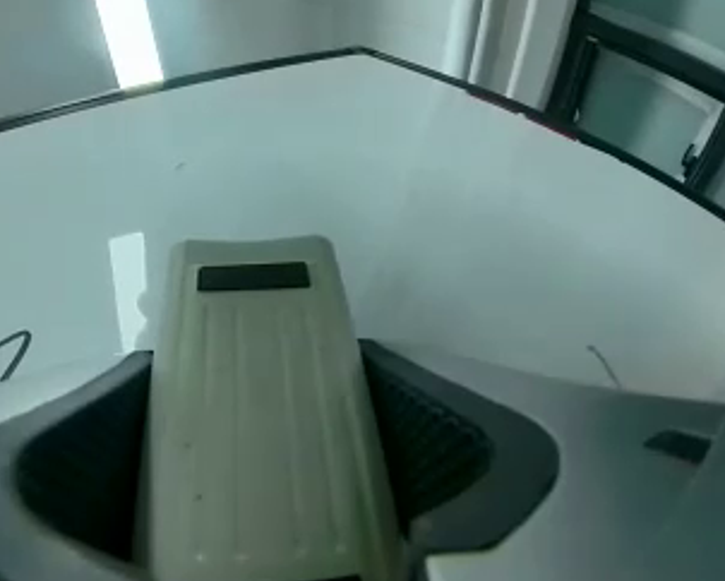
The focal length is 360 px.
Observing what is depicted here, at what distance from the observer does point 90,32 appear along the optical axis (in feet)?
3.315

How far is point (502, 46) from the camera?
4.841 feet

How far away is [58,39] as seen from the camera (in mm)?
930

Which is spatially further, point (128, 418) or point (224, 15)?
point (224, 15)

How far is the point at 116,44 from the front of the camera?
89.3 centimetres

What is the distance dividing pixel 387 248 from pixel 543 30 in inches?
74.77

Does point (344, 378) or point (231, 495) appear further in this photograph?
point (344, 378)

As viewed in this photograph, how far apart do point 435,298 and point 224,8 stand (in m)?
2.029

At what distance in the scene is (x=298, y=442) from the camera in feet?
0.300

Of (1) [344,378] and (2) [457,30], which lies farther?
(2) [457,30]

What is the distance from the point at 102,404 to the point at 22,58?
1847 mm

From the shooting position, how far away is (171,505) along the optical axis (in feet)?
0.253

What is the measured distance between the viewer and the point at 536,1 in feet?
4.264

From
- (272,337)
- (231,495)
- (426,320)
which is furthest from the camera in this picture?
(426,320)

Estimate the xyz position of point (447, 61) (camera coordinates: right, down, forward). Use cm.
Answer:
(40.8, -91.1, 134.2)

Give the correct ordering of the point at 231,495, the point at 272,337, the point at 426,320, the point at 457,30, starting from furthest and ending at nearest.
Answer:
1. the point at 457,30
2. the point at 426,320
3. the point at 272,337
4. the point at 231,495

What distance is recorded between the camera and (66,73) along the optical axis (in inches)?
41.72

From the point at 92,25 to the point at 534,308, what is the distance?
1878 millimetres

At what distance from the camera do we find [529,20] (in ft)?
4.538

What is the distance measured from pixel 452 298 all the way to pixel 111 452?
13.6 cm

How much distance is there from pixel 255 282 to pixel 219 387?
1.27 inches

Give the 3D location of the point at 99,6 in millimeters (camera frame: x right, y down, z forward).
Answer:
(-865, -952, 749)

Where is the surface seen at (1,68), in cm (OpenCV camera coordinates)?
(-150.8, -86.8, 82.2)
